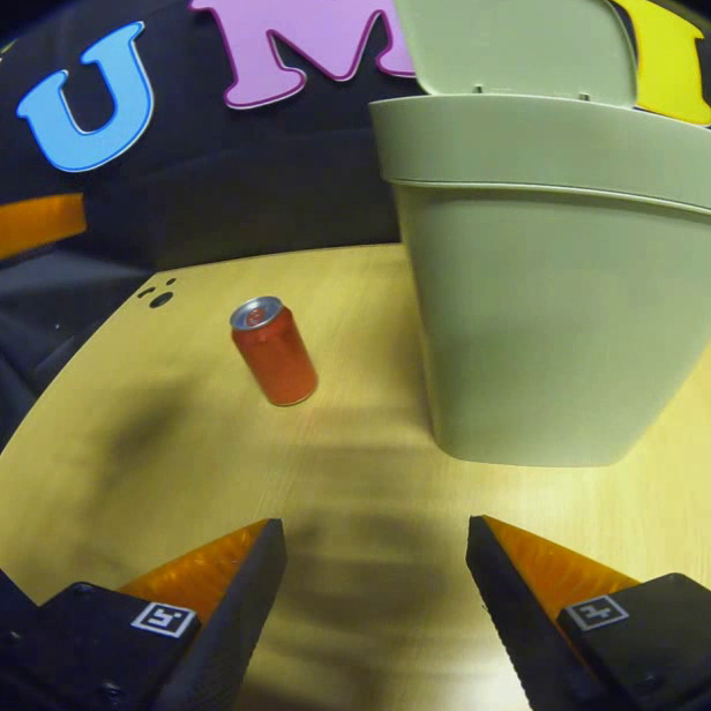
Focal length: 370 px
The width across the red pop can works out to 2 inches.
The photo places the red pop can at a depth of 13 inches.
